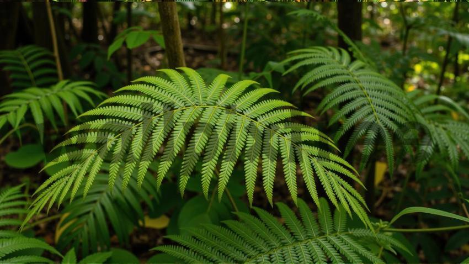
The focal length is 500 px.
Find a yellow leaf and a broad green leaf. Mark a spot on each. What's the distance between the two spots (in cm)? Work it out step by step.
Yellow leaf: at (156, 222), depth ≈ 140.5 cm
Broad green leaf: at (25, 156), depth ≈ 123.6 cm
Difference in the image plane ≈ 35.7 cm
Depth difference = 140.5 − 123.6 = 16.9 cm
Straight-line distance = √(difference in the image plane² + depth difference²) = √(35.7² + 16.9²) = 39.5 cm
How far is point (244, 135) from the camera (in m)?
0.81
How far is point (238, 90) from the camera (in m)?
0.86
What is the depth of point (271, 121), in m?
0.82
